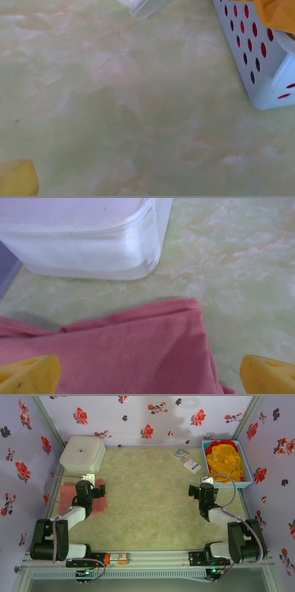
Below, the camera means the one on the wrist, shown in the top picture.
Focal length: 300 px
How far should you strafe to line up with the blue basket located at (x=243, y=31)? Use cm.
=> right by 4.0
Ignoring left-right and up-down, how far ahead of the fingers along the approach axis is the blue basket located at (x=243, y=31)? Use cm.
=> 11.2
